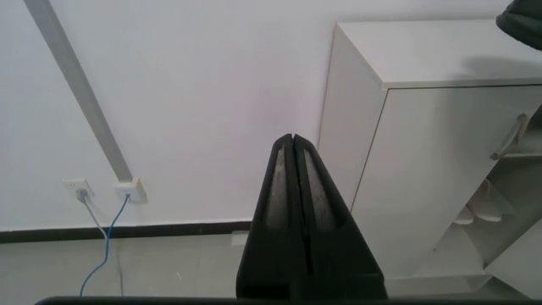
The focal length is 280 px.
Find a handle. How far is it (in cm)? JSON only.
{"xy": [518, 130], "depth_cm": 39.8}
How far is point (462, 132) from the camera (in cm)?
40.5
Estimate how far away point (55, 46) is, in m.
0.521
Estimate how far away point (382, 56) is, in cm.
39.2
